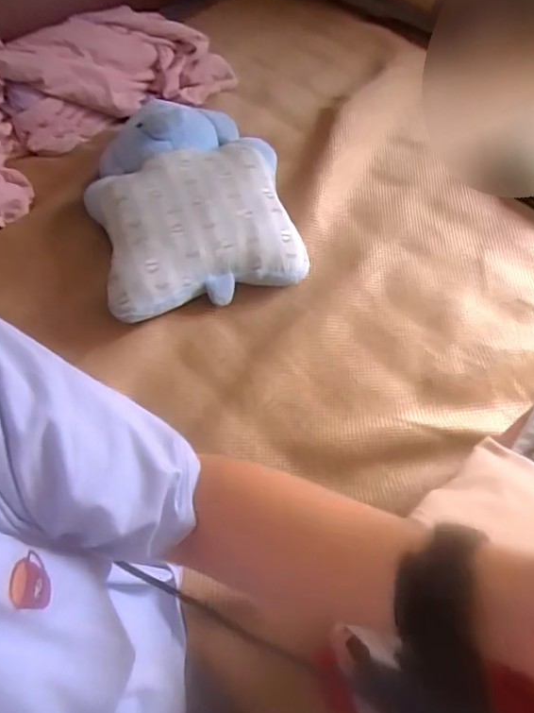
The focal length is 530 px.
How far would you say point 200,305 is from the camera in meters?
0.990

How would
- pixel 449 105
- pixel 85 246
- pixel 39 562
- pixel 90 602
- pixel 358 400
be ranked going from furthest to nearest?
pixel 449 105 → pixel 85 246 → pixel 358 400 → pixel 90 602 → pixel 39 562

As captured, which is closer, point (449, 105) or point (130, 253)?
point (130, 253)

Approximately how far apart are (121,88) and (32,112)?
21.2cm

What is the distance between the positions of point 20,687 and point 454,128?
1.386 m

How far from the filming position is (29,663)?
235mm

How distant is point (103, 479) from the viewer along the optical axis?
270 mm

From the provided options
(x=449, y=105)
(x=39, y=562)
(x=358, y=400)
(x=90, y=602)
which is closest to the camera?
(x=39, y=562)

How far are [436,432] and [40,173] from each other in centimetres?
92.9

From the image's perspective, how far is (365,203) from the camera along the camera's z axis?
45.07 inches

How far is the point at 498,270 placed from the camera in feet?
3.325

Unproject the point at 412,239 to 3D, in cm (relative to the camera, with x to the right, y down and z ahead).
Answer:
(30.6, -24.6, 112.4)

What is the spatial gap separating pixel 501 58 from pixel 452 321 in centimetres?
64.0

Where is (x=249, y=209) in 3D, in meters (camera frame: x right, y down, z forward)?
(-0.032, -0.270, 0.980)

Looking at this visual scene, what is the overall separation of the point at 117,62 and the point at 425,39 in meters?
0.718

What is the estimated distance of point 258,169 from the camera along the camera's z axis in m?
1.022

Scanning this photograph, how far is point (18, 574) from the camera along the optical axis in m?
0.240

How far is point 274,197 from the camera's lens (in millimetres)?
1005

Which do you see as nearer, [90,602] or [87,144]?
[90,602]

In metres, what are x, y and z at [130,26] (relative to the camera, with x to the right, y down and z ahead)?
(-0.299, -0.723, 1.169)

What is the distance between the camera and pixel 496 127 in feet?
4.118

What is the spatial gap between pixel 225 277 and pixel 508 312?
1.656ft

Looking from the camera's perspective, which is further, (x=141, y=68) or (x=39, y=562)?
(x=141, y=68)
